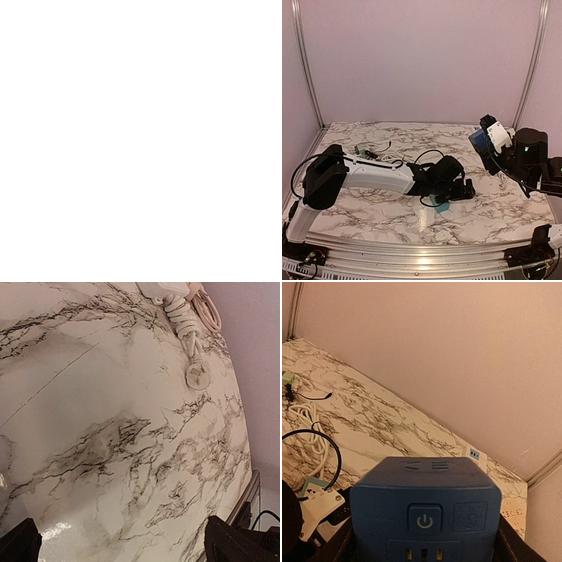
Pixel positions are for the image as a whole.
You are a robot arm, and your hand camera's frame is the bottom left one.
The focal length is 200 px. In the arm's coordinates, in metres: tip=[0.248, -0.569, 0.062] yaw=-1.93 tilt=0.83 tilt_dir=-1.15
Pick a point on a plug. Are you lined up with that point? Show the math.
Plug: pixel (198, 377)
Where the gripper would land, going straight down: (76, 507)
Offset right in the image ≈ 0.143 m
Offset up in the image ≈ 0.125 m
Image right, in the arm's axes = (cos(yaw), sin(yaw)) = (cos(-1.93), sin(-1.93)) = (-0.352, -0.936)
Image up, in the arm's axes = (-sin(yaw), cos(yaw)) = (0.936, -0.352)
Move = offset right × image right + offset up × image up = 0.143 × (-0.352, -0.936) + 0.125 × (0.936, -0.352) = (0.067, -0.178) m
Target = tip + move = (0.248, -0.569) + (0.067, -0.178) = (0.315, -0.747) m
Length of the move = √(0.067² + (-0.178)²) = 0.190 m
Lined up (within 0.02 m)? 0.190 ≥ 0.02, so no
